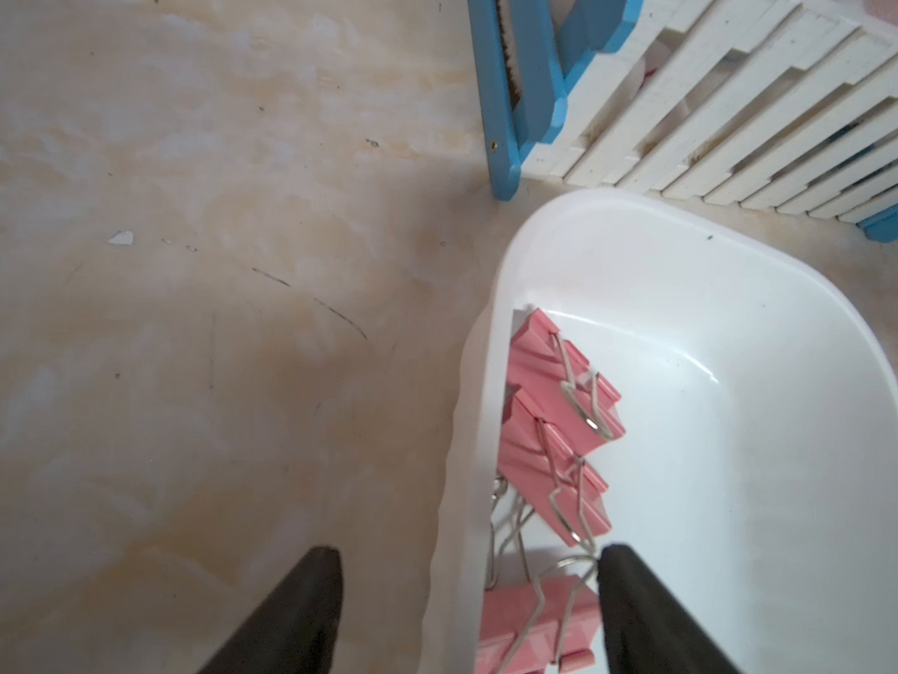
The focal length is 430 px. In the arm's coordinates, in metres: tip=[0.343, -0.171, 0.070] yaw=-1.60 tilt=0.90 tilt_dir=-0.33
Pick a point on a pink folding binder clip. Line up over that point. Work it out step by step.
Pink folding binder clip: pixel (512, 662)
Going straight down, the gripper lands at: (462, 571)
Error right in the picture ≈ 0.034 m
Error up in the picture ≈ -0.030 m
Picture right, in the arm's axes = (cos(yaw), sin(yaw)) = (cos(-1.60), sin(-1.60)) = (-0.029, -1.000)
Picture up, in the arm's axes = (-sin(yaw), cos(yaw)) = (1.000, -0.029)
Move = error right × picture right + error up × picture up = 0.034 × (-0.029, -1.000) + (-0.030) × (1.000, -0.029) = (-0.031, -0.033) m
New position = tip + move = (0.343, -0.171) + (-0.031, -0.033) = (0.312, -0.204) m
Distance to move = √((-0.031)² + (-0.033)²) = 0.045 m
Lined up before moving (within 0.02 m)? 0.045 ≥ 0.02, so no
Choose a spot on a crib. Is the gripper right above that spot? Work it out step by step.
Crib: pixel (888, 122)
Going straight down, the gripper lands at: (462, 571)
Error right in the picture ≈ 0.209 m
Error up in the picture ≈ 0.172 m
Picture right, in the arm's axes = (cos(yaw), sin(yaw)) = (cos(-1.60), sin(-1.60)) = (-0.029, -1.000)
Picture up, in the arm's axes = (-sin(yaw), cos(yaw)) = (1.000, -0.029)
Move = error right × picture right + error up × picture up = 0.209 × (-0.029, -1.000) + 0.172 × (1.000, -0.029) = (0.166, -0.214) m
New position = tip + move = (0.343, -0.171) + (0.166, -0.214) = (0.509, -0.385) m
Distance to move = √(0.166² + (-0.214)²) = 0.271 m
Lined up (within 0.02 m)? 0.271 ≥ 0.02, so no
